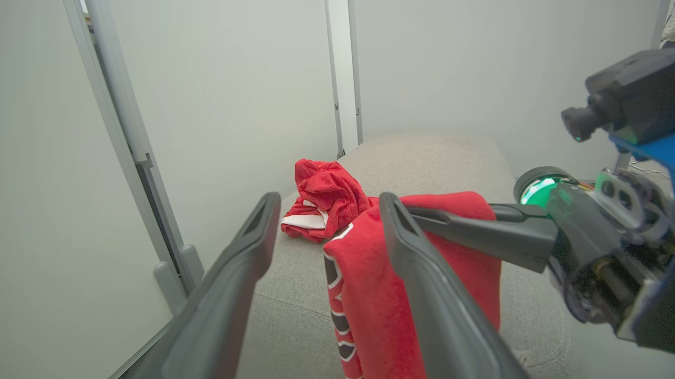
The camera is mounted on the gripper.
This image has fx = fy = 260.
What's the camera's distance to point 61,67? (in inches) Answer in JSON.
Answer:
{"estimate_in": 16.7}
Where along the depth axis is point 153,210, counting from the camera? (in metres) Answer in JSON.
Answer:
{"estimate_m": 0.610}
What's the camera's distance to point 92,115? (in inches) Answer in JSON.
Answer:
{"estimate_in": 18.7}
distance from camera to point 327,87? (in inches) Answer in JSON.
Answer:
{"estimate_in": 53.2}
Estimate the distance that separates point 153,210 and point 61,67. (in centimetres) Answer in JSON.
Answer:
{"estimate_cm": 33.5}
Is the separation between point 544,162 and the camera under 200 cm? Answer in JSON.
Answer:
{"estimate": true}
